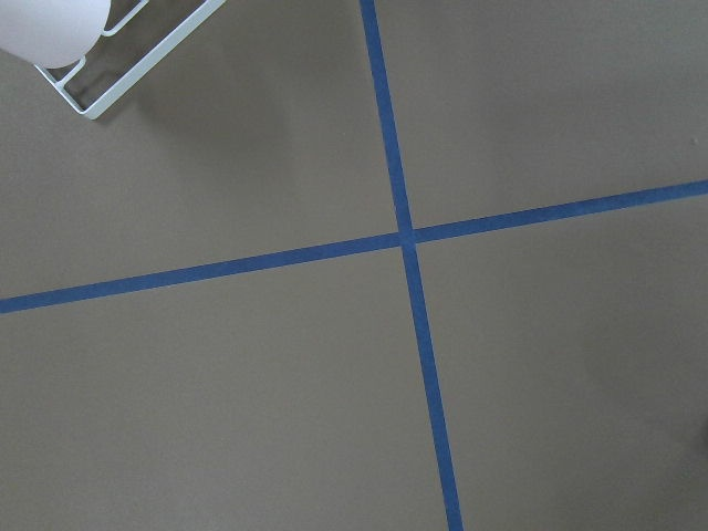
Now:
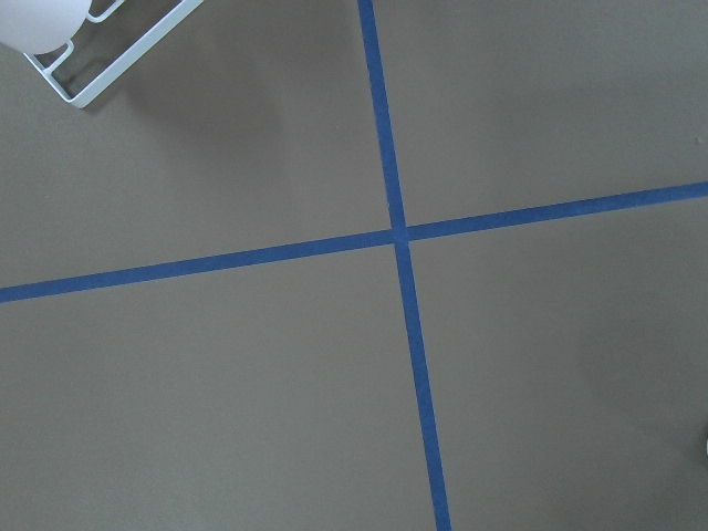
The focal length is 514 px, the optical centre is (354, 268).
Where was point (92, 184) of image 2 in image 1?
[104, 193]
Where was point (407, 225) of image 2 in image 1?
[414, 227]
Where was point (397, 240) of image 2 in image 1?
[404, 243]
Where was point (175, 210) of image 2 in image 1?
[186, 217]
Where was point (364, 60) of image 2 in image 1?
[369, 68]
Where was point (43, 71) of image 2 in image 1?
[56, 84]
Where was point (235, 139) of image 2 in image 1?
[244, 147]
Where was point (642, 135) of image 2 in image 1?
[639, 136]
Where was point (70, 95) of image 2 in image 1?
[82, 107]
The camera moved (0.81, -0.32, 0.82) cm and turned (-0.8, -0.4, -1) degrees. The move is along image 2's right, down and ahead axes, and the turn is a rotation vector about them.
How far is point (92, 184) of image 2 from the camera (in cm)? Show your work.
Match in image 1: (104, 193)
Lens distortion: small
With the camera's turn undone = (104, 193) rotated by (0.8, 0.4, 1) degrees = (109, 182)
Disparity in x = 109 - 92 = 17 px
Pixels from centre = 109 - 354 = -245 px
Depth = (focal length * move right - pixels from centre * move ahead) / disparity = (514 * 0.81 - (-245) * 0.82) / 17 = (416.34 - (-200.9)) / 17 = 617.24 / 17 = 36.3 cm
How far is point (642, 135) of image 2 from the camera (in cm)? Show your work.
Match in image 1: (639, 136)
Lens distortion: small
With the camera's turn undone = (639, 136) rotated by (0.8, 0.4, 1) degrees = (647, 133)
Disparity in x = 647 - 642 = 5 px, too small to triangulate
Depth ~ 34.3 cm
